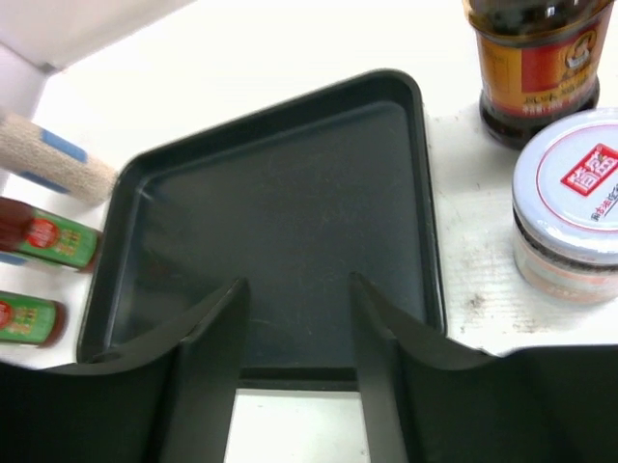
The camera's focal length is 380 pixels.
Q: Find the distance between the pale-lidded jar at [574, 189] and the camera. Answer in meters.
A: 0.143 m.
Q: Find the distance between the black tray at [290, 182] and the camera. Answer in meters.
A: 0.336 m.
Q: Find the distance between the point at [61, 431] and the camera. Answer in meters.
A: 0.045 m.
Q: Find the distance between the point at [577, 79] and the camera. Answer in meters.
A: 0.192 m.
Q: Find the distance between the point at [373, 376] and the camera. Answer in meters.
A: 0.097 m.
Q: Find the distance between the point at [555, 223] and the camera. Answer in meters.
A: 0.143 m.
